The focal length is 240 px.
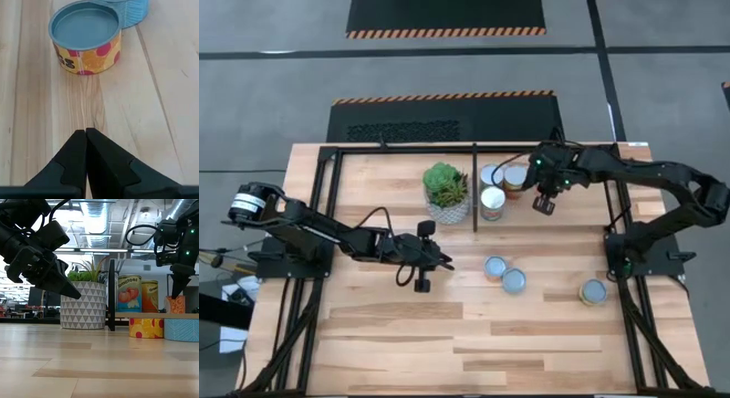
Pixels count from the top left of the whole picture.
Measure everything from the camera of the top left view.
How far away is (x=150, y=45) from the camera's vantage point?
0.235 metres

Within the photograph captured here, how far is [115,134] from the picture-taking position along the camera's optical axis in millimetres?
187

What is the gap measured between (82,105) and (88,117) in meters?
0.013

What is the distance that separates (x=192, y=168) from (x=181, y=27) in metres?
0.138

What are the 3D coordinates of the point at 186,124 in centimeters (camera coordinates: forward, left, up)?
(18.9, -6.3, -1.8)

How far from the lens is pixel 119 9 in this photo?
22.7cm

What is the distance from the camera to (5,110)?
203 millimetres

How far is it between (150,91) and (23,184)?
0.125 metres

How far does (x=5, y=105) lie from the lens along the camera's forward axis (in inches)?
8.11

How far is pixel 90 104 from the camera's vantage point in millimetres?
203

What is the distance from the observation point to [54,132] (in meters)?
0.190

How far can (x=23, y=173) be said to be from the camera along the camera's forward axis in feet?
0.566

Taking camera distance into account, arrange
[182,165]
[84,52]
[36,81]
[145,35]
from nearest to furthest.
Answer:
[182,165] → [84,52] → [36,81] → [145,35]

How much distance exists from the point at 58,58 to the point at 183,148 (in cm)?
12.7

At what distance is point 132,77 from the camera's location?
216 mm

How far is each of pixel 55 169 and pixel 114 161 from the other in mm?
19

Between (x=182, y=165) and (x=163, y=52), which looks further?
(x=163, y=52)

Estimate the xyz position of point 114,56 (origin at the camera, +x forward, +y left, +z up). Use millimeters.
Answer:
(216, -12, 38)

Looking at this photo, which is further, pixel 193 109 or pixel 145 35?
pixel 145 35

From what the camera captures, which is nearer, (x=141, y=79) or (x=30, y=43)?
(x=141, y=79)

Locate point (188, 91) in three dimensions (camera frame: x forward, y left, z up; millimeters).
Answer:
(205, -70, 6)

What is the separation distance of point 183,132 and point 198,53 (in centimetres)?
8.1

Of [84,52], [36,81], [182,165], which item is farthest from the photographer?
[36,81]
